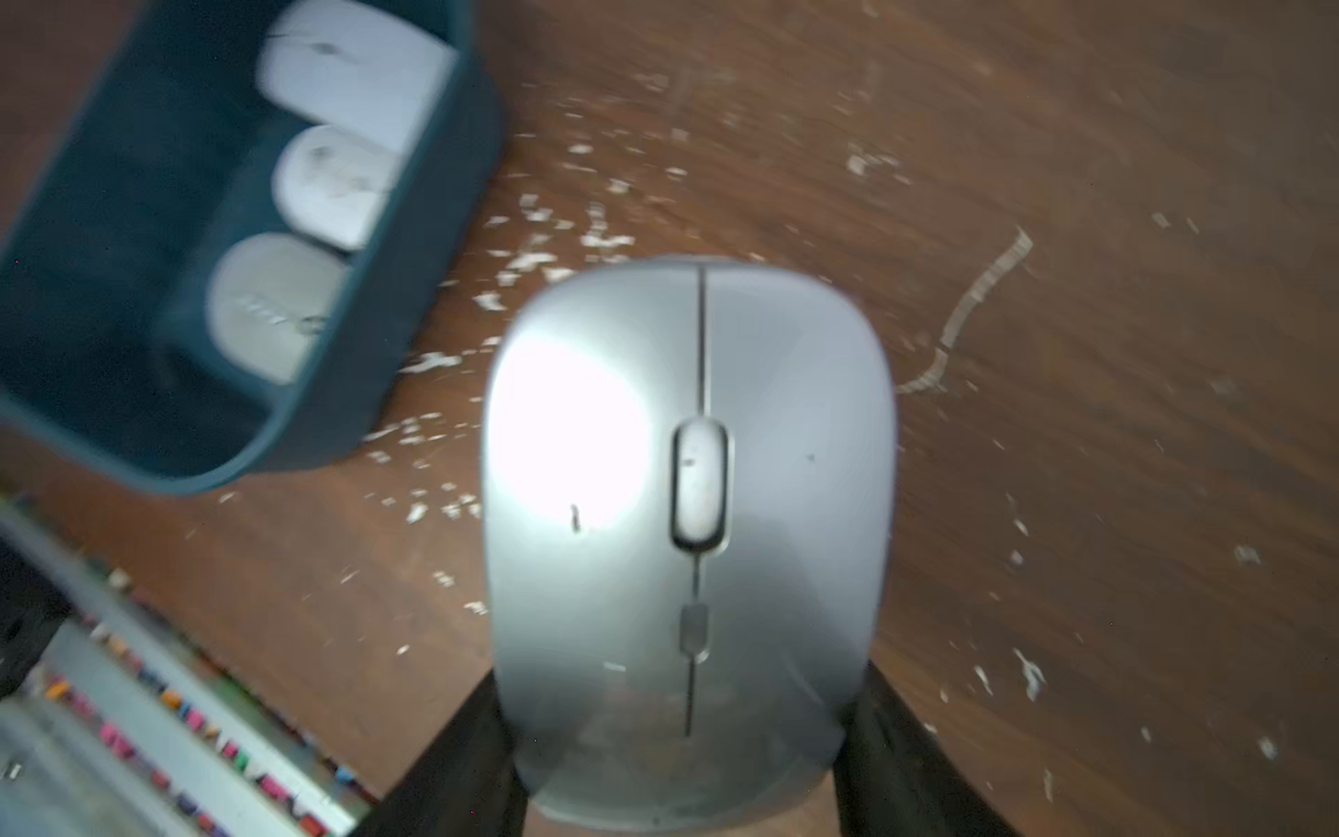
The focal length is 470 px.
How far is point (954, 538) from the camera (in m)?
0.216
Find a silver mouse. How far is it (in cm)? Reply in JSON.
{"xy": [690, 416], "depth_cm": 6.3}
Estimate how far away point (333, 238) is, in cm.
22.9
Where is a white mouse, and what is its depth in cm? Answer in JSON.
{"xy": [276, 283], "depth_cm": 21.1}
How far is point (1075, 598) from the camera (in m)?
0.209
